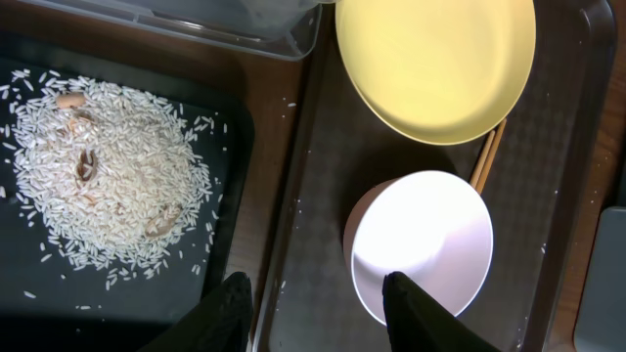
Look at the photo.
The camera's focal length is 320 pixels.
- the surface at [77, 242] camera depth: 0.21m
- the surface at [423, 31] camera depth: 0.26m
- the surface at [577, 188] camera depth: 0.32m
- the surface at [603, 211] camera depth: 0.35m
- the surface at [506, 104] camera depth: 0.27m
